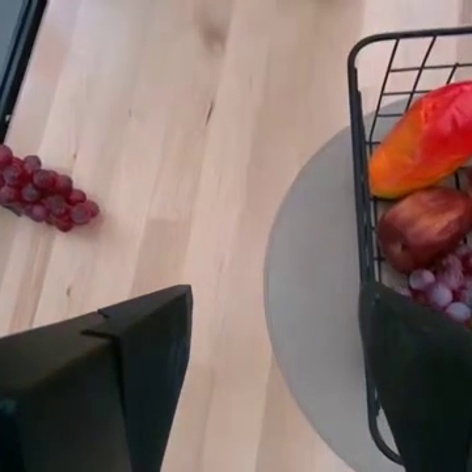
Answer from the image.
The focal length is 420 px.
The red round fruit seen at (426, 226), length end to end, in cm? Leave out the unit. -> 7.7
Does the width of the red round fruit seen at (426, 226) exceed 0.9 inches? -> Yes.
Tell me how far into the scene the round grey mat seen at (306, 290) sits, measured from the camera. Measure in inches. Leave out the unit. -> 15.2
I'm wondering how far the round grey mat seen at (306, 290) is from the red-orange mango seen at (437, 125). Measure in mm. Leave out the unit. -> 173
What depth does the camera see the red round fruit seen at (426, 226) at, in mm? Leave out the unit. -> 316
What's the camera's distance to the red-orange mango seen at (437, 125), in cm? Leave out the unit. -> 31.2
